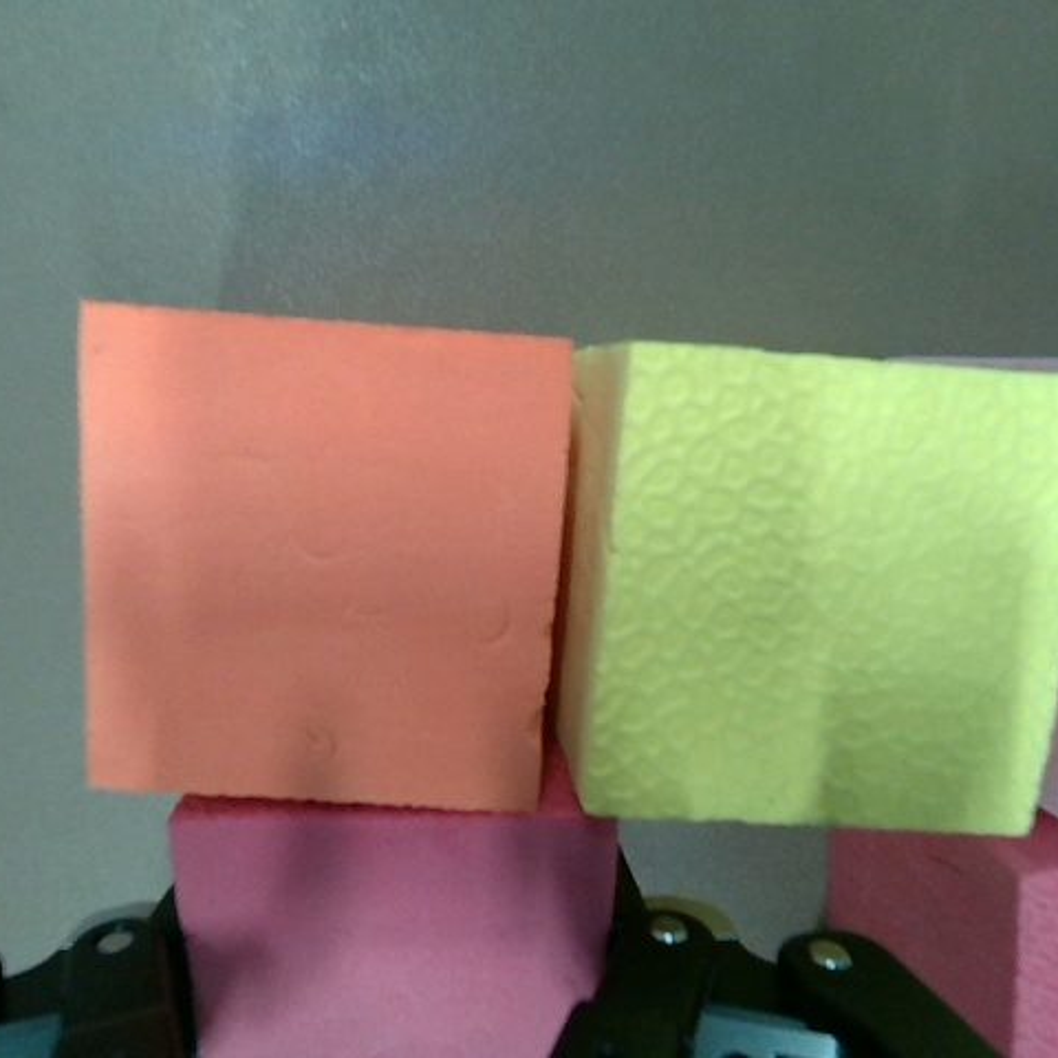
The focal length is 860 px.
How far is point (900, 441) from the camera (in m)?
0.096
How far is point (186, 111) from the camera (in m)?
0.151
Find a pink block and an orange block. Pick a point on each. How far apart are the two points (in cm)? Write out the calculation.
Pink block: pixel (349, 931), depth ≈ 11.0 cm
Orange block: pixel (325, 501), depth ≈ 9.8 cm
Difference across the image ≈ 5.5 cm
Depth difference = 11.0 - 9.8 = 1.2 cm
Straight-line distance = √(difference across the image² + depth difference²) = √(5.5² + 1.2²) = 5.6 cm
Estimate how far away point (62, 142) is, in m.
0.151
